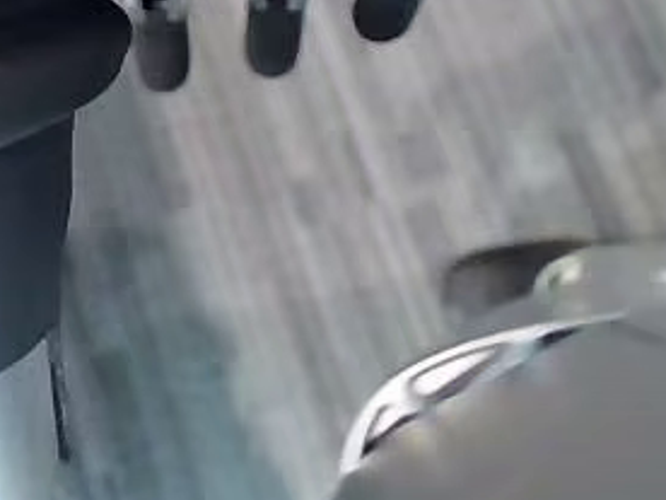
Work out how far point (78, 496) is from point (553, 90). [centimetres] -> That's roughly 49.9 centimetres.
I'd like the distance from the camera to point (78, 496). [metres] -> It's about 0.598 metres away.
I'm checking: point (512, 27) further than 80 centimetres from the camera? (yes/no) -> No.
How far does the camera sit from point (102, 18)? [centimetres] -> Estimated at 5.8 centimetres.
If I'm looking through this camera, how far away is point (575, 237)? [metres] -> The camera is 0.575 metres from point (575, 237).
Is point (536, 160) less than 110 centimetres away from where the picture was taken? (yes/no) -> Yes.
